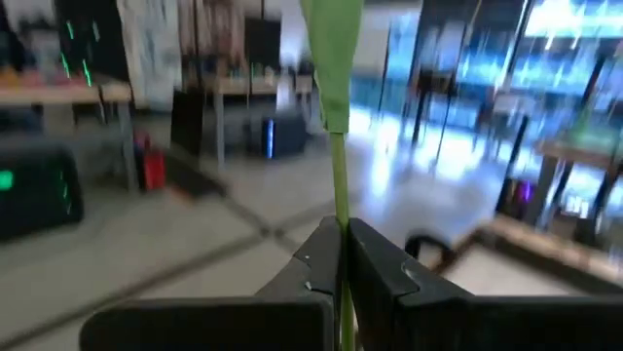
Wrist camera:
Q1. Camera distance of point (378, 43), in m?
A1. Approx. 5.128 m

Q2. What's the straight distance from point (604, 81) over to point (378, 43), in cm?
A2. Approx. 326.5 cm

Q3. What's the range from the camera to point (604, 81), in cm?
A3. Approx. 248.0 cm

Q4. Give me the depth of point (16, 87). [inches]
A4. Approx. 73.7 in

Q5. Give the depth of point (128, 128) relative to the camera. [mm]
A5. Approx. 2378 mm

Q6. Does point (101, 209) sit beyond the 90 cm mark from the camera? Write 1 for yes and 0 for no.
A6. 1

